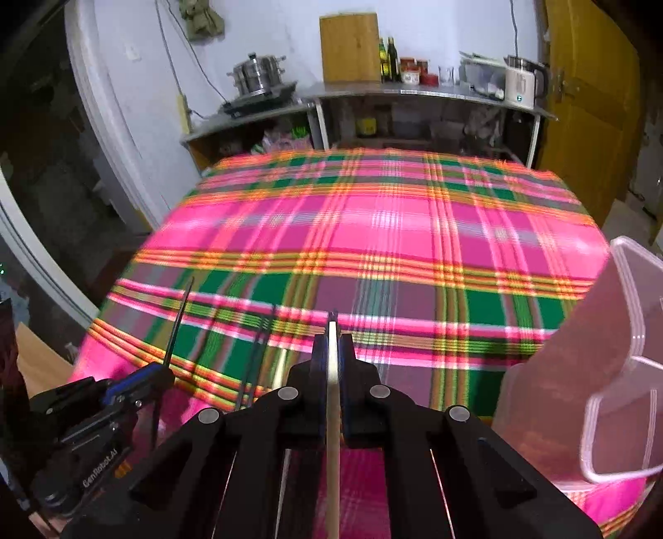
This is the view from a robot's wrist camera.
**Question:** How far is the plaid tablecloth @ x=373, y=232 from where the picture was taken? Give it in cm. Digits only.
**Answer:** 26.6

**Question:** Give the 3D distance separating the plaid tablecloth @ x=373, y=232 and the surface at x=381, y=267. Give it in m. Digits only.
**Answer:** 0.049

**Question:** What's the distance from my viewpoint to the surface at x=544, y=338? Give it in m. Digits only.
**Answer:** 0.161

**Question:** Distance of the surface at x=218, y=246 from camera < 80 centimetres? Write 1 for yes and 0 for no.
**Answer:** 1

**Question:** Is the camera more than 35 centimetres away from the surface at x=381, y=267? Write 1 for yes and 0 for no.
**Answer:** 0

